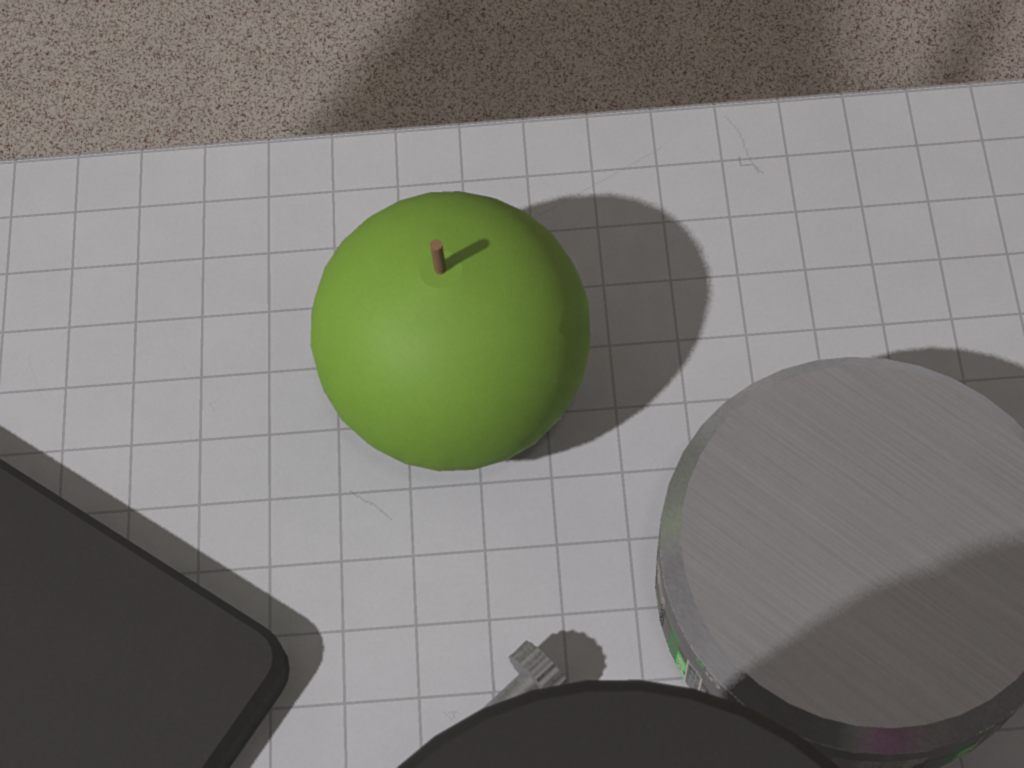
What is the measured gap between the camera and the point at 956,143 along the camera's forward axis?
0.411 metres

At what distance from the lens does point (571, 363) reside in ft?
1.146

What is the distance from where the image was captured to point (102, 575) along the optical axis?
0.361m

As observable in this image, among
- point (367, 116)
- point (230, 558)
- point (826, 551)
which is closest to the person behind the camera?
point (826, 551)

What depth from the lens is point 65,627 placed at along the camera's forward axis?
0.356 m

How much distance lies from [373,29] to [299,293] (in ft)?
4.069

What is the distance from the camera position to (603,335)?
15.49 inches

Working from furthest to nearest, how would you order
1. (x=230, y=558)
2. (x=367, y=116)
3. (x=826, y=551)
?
(x=367, y=116), (x=230, y=558), (x=826, y=551)

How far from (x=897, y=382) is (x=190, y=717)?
164 millimetres

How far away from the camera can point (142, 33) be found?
160.7cm

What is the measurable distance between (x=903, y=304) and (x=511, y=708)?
21.5 centimetres

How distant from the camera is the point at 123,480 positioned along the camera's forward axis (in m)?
0.383

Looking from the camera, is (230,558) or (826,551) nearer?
(826,551)

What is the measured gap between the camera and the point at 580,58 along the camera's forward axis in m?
1.572

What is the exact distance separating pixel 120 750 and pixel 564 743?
0.546 feet

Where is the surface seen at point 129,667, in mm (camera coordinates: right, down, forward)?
(-82, 60, 352)

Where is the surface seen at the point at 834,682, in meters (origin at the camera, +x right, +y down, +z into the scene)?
(0.063, 0.058, 0.321)

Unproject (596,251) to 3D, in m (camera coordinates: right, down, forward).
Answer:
(0.021, -0.032, 0.403)

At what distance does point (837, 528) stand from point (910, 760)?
0.048 metres

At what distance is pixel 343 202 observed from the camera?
0.412m

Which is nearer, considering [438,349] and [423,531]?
[438,349]

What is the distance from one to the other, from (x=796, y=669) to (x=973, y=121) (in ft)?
0.537
